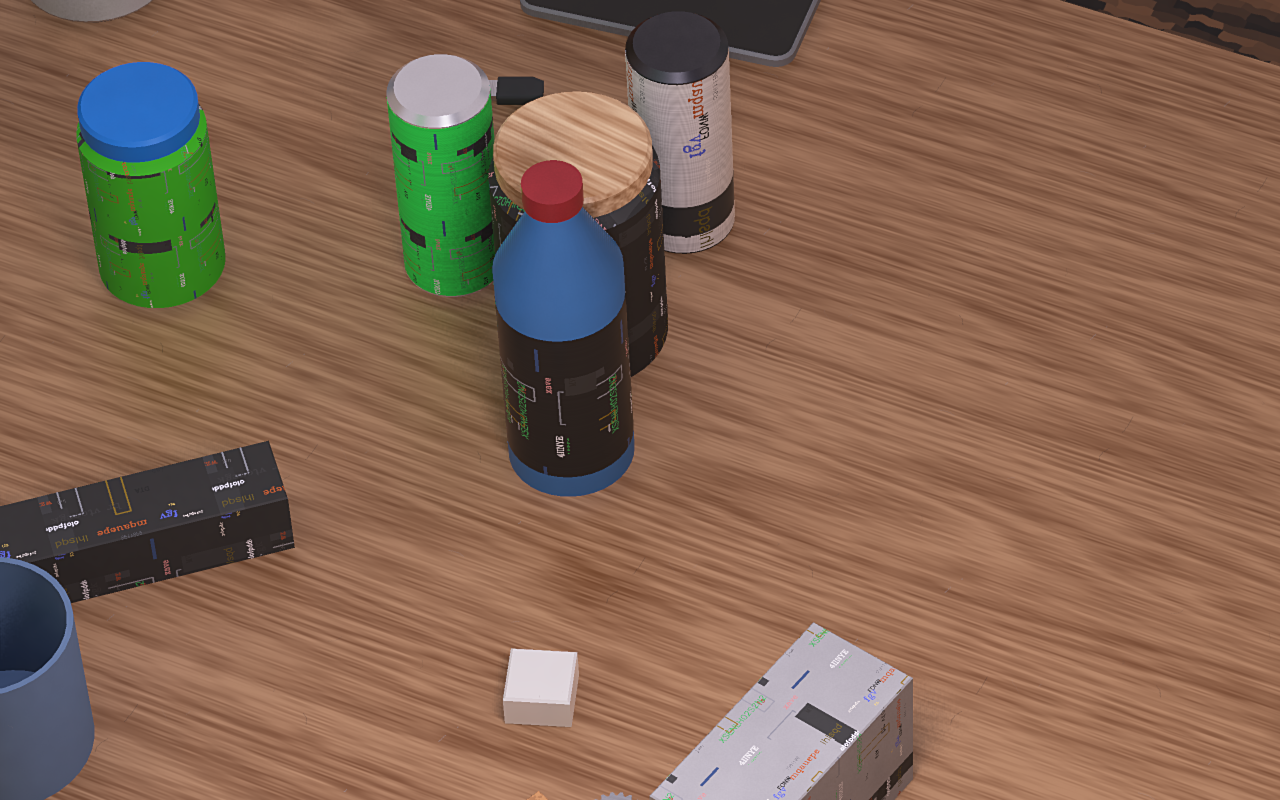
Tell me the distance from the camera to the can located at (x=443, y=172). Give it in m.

2.66

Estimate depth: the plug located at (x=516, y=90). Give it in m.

2.82

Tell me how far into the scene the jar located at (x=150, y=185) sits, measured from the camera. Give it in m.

2.66

